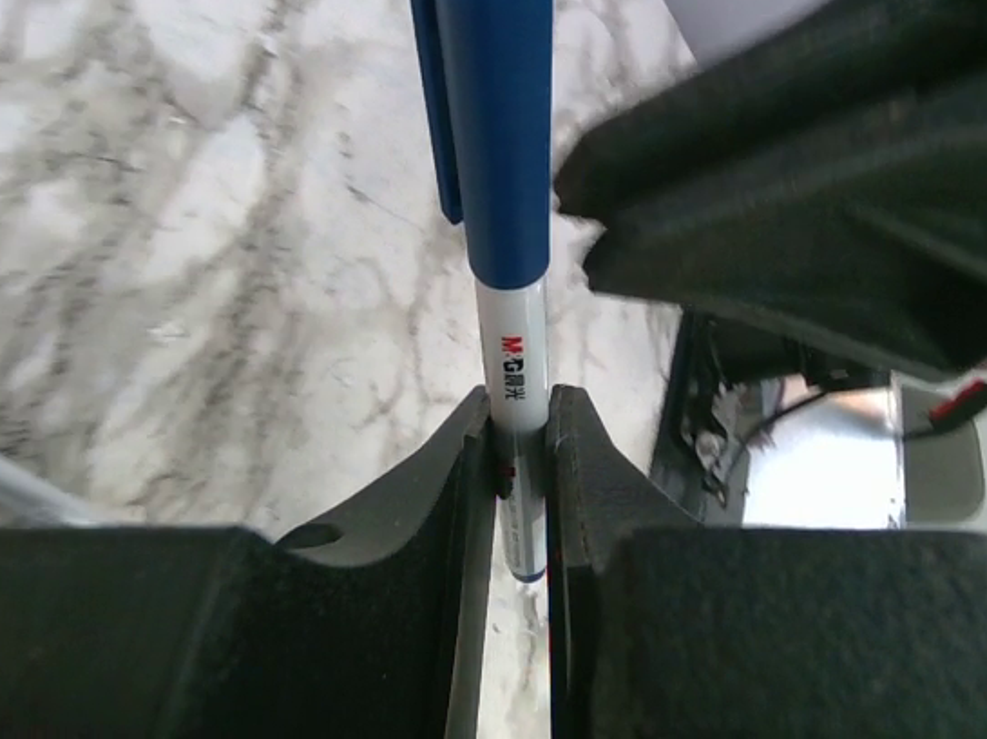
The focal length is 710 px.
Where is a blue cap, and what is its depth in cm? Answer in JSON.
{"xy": [482, 6], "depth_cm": 6.6}
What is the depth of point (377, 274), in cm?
29.5
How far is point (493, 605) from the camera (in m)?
0.31
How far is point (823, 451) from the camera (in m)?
0.71
